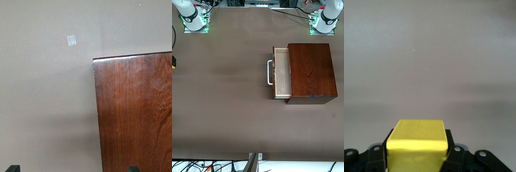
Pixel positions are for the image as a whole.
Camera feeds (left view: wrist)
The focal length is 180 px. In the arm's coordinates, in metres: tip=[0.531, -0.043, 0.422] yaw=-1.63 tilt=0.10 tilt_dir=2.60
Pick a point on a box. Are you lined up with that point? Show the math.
Box: at (160, 127)
Going straight down, the gripper lands at: (88, 96)
Offset right in the picture ≈ 0.154 m
Offset up in the picture ≈ -0.034 m
Picture right, in the arm's axes = (cos(yaw), sin(yaw)) = (cos(-1.63), sin(-1.63)) = (-0.059, -0.998)
Picture up, in the arm's axes = (-sin(yaw), cos(yaw)) = (0.998, -0.059)
Move = offset right * picture right + offset up * picture up = 0.154 * (-0.059, -0.998) + (-0.034) * (0.998, -0.059) = (-0.043, -0.152) m
New position = tip + move = (0.531, -0.043) + (-0.043, -0.152) = (0.488, -0.195) m
Length of the move = sqrt((-0.043)^2 + (-0.152)^2) = 0.158 m
Lined up (within 0.02 m)? 0.158 >= 0.02, so no
